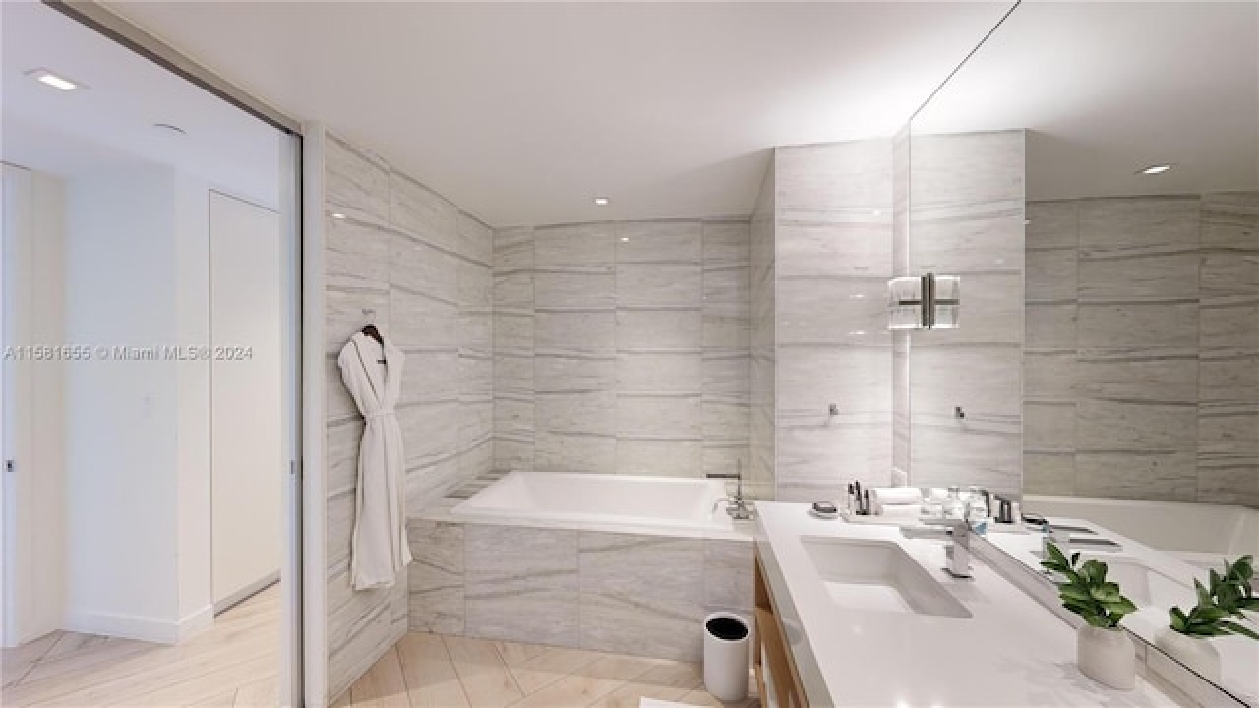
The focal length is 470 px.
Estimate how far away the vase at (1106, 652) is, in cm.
94.4
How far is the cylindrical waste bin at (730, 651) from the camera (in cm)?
205.5
